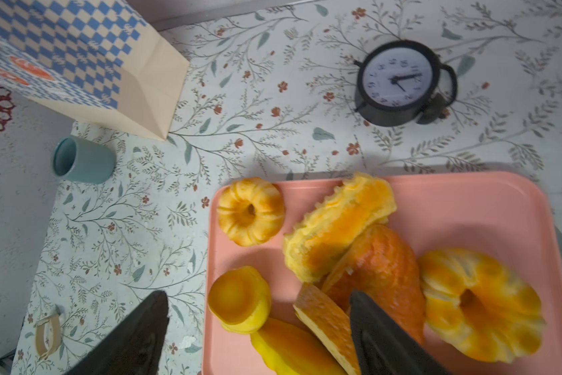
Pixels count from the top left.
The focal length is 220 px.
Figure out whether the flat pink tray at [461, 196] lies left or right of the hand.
Right.
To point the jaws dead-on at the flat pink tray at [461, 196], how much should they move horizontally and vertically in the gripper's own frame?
Right 227 mm; down 43 mm.
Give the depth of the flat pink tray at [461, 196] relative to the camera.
249 mm.
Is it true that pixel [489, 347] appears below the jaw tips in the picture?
Yes.
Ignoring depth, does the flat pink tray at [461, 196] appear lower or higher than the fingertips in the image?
Higher.
